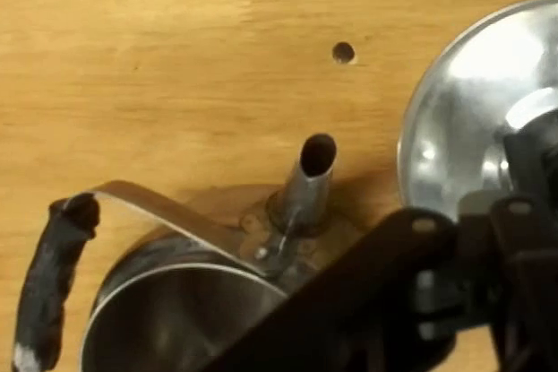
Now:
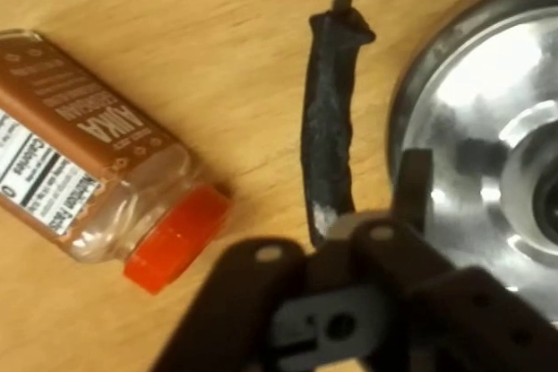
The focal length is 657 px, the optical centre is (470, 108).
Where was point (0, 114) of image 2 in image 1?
out of view
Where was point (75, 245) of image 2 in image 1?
out of view
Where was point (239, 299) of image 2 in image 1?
on the gripper
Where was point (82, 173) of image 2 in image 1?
out of view
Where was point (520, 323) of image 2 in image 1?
on the gripper
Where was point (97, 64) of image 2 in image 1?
out of view
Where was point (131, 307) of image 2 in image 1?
out of view
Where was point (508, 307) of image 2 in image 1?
on the gripper
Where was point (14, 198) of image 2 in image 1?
out of view
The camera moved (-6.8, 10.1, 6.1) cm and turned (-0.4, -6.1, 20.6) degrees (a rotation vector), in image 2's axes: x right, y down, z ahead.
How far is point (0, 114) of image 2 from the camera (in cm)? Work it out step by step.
Match in image 1: out of view, so can't triangulate
Depth: about 21.4 cm
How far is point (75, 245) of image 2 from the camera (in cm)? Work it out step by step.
Match in image 1: out of view, so can't triangulate
Depth: about 22.3 cm
